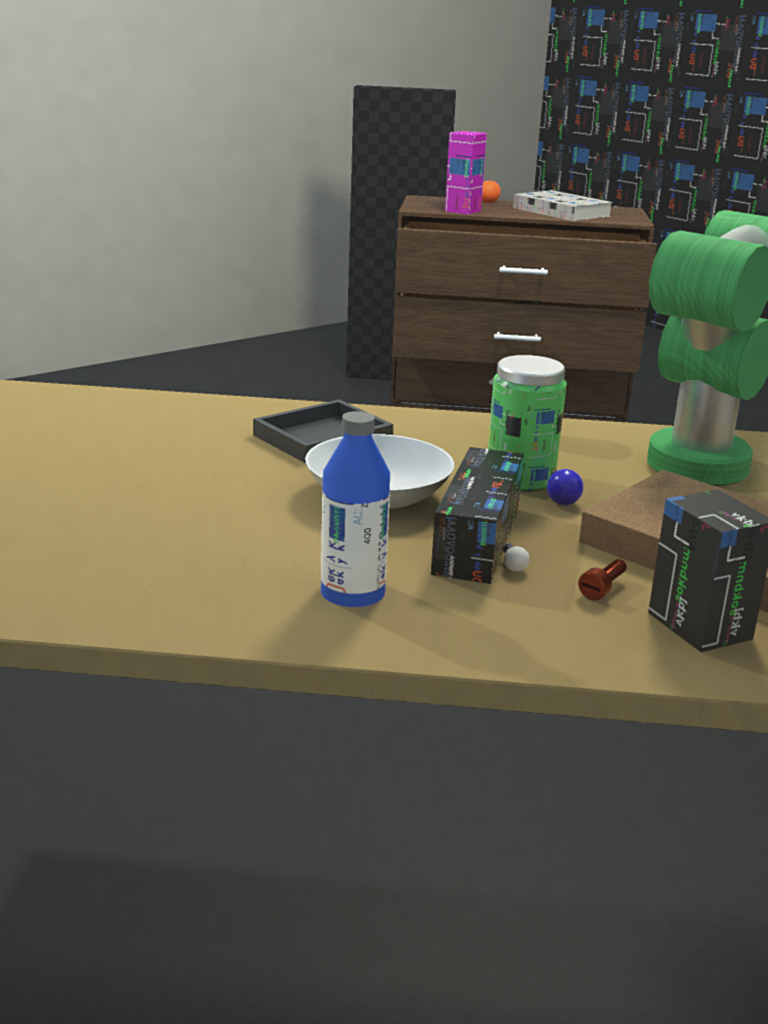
Work out which of the spot at pixel (89, 996) and the ball at (565, 487) is closer to the camera.

the ball at (565, 487)

distance from camera to the bottle at (355, 517)?

about 1.04 m

What's farther from the viewpoint: the spot at pixel (545, 408) or the bolt at (600, 580)?

the spot at pixel (545, 408)

How far does the spot at pixel (654, 417) sit from the jar at (529, 415)?

about 2.83 m

